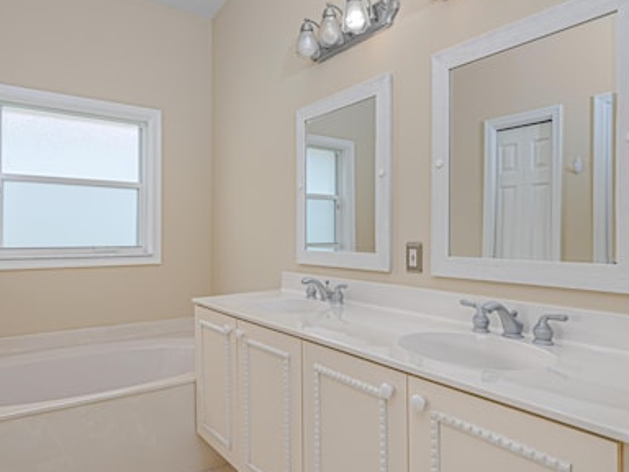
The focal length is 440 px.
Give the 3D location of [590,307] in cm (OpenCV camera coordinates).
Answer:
(74, 19, 128)

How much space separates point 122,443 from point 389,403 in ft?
4.53

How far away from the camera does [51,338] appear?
2.44 m

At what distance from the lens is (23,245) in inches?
94.5

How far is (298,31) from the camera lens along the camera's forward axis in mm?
2243

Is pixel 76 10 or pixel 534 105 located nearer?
pixel 534 105

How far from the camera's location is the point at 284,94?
7.73 feet

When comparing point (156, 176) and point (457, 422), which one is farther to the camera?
point (156, 176)

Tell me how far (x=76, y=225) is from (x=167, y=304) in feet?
2.56

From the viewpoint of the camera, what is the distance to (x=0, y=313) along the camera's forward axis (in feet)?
7.50

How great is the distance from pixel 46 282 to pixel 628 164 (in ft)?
8.89

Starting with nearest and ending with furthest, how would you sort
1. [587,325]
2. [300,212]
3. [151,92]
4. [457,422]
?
[457,422]
[587,325]
[300,212]
[151,92]

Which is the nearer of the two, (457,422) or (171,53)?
(457,422)

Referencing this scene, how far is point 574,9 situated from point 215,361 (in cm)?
178

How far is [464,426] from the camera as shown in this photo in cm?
100

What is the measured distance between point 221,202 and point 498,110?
75.8 inches

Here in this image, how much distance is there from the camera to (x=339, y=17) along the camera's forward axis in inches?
78.6

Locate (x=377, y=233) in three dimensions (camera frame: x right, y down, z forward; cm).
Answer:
(25, -1, 185)

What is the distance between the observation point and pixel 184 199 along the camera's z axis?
2955mm

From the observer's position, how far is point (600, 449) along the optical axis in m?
0.80

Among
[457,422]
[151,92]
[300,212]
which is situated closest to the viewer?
[457,422]

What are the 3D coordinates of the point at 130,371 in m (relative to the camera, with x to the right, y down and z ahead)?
(-1.12, 0.81, 2.57)

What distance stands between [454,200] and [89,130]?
2238mm
